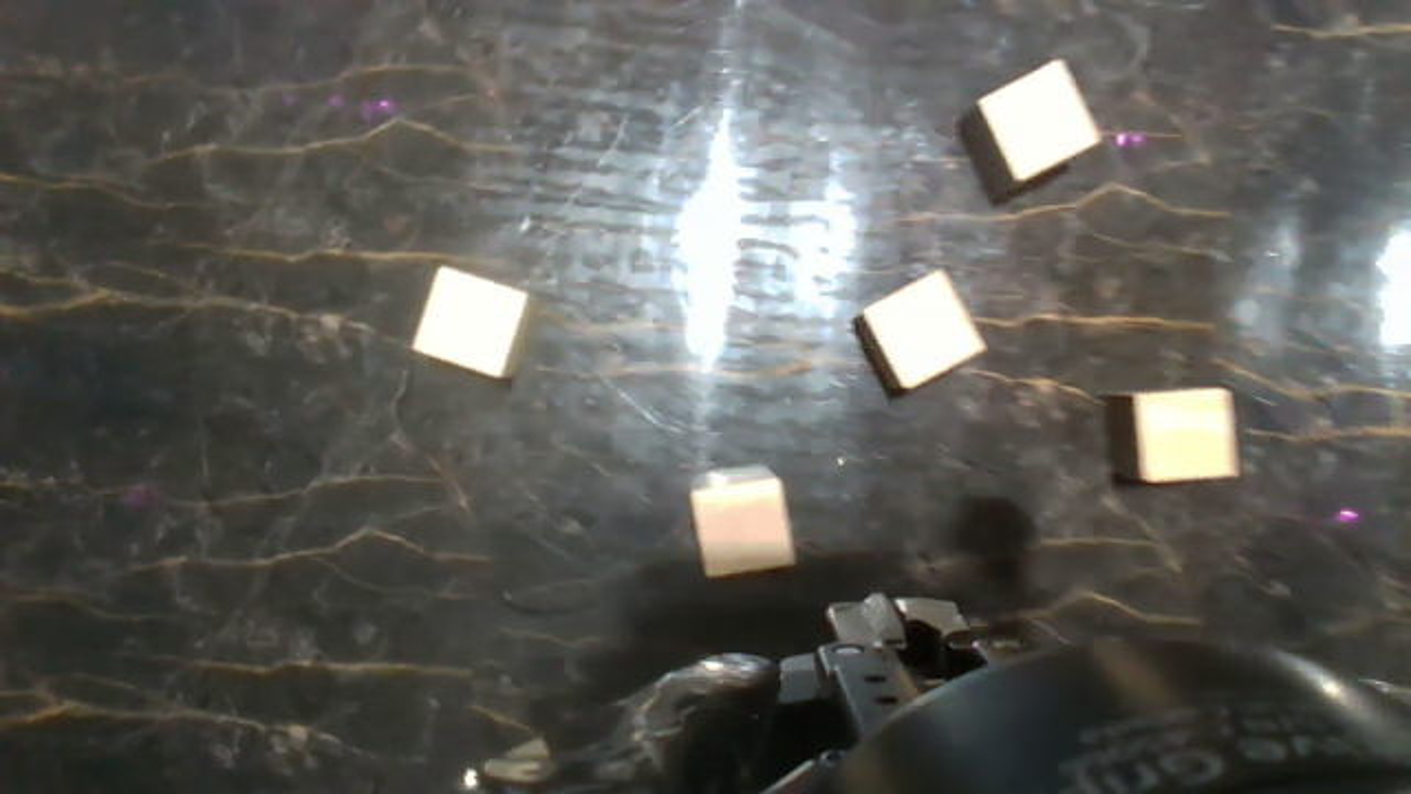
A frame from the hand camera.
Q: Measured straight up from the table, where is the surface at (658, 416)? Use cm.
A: It's 0.0 cm up.
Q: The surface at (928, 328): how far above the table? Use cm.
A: Its height is 3.0 cm.
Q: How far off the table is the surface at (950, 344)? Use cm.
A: Its height is 3.0 cm.
